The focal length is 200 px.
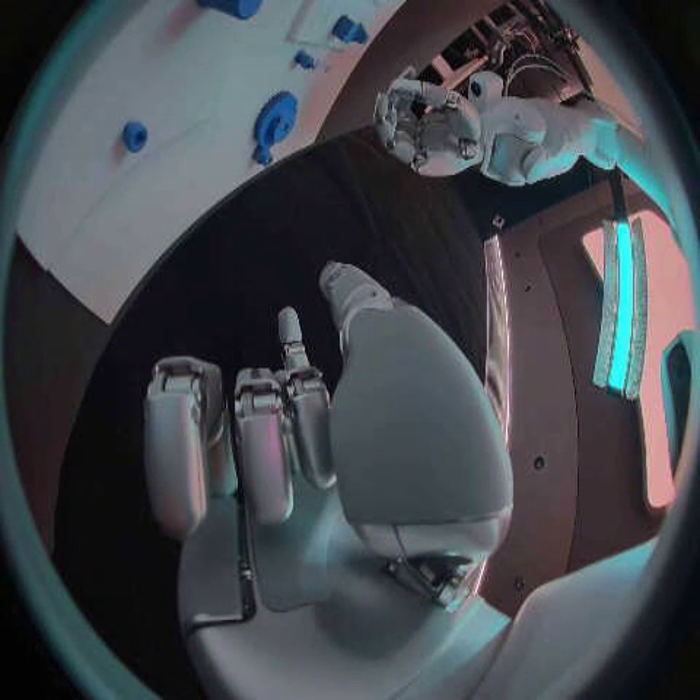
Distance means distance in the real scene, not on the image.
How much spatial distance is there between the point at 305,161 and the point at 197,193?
228mm

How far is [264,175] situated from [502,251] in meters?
3.066

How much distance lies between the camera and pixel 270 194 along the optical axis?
254 mm

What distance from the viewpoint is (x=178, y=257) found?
17.1 centimetres

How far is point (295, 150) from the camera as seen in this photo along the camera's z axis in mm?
267

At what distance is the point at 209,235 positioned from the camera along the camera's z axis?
0.196 meters

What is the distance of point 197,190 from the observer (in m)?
0.143

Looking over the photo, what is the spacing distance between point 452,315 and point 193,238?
1.480 metres

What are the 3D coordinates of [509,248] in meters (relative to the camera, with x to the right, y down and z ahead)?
(2.234, -1.104, 2.010)

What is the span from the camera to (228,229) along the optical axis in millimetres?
213

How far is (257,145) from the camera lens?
0.172m

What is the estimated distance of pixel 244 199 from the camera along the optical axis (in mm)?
225

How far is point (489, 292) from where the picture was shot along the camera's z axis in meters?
2.100

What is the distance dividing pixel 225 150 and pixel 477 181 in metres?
2.927

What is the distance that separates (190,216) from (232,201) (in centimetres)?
7.2

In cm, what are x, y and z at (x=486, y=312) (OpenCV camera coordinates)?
(170.3, -35.7, 202.7)

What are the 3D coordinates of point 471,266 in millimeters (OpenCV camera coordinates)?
(1339, -712, 1783)
